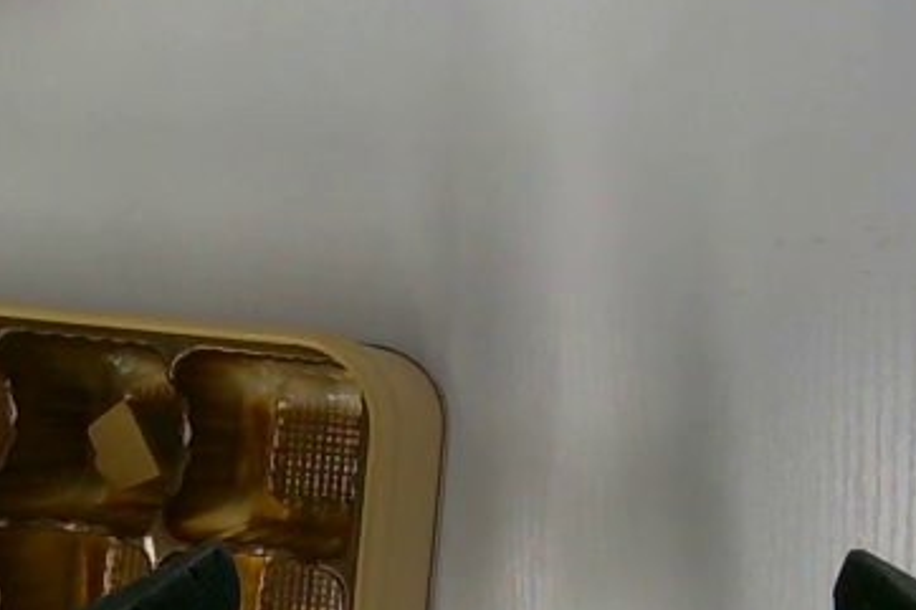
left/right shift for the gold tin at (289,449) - left by 6.3 cm
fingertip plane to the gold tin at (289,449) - 7.9 cm
